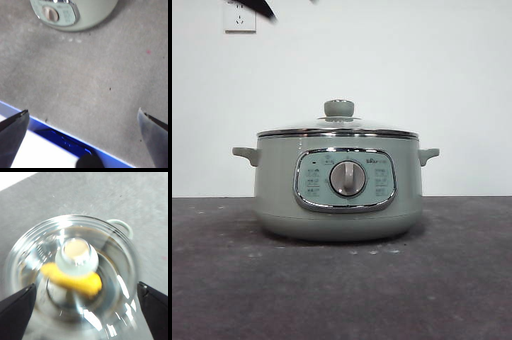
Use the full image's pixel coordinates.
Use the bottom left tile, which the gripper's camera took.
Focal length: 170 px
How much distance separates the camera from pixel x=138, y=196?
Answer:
Estimated at 61.4 cm.
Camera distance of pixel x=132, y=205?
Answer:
It's 59.1 cm away.
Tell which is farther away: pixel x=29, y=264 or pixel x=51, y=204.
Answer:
Pixel x=51, y=204 is further.
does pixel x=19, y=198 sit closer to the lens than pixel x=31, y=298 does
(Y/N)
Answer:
N
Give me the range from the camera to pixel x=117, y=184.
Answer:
64.2 cm.
